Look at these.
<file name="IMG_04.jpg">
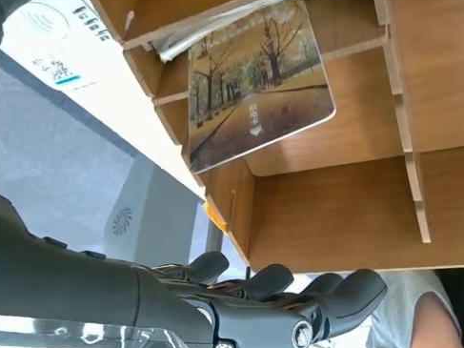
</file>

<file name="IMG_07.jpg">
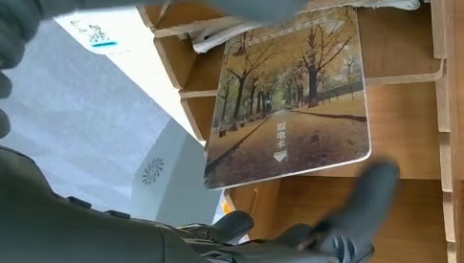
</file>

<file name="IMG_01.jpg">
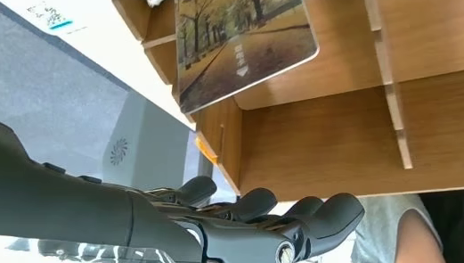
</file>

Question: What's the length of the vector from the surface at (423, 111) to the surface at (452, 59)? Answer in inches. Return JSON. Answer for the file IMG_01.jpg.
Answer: {"result_in": 1.1}

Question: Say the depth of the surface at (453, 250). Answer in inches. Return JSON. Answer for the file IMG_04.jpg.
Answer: {"result_in": 6.9}

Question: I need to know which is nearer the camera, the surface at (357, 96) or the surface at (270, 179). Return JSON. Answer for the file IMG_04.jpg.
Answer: {"result": "surface at (357, 96)"}

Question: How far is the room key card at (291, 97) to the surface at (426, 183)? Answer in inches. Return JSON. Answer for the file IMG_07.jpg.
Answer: {"result_in": 4.1}

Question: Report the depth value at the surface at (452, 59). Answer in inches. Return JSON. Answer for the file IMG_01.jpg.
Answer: {"result_in": 7.3}

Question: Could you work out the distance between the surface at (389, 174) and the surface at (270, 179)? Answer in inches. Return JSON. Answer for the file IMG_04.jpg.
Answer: {"result_in": 2.7}

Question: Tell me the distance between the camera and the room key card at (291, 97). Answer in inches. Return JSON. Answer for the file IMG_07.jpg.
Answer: {"result_in": 5.0}

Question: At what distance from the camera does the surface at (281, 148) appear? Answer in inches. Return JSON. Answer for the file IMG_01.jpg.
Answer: {"result_in": 8.7}

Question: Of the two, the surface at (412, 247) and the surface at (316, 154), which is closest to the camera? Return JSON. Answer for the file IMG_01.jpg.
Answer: {"result": "surface at (316, 154)"}

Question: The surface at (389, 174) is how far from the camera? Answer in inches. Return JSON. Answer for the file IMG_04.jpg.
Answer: {"result_in": 8.2}

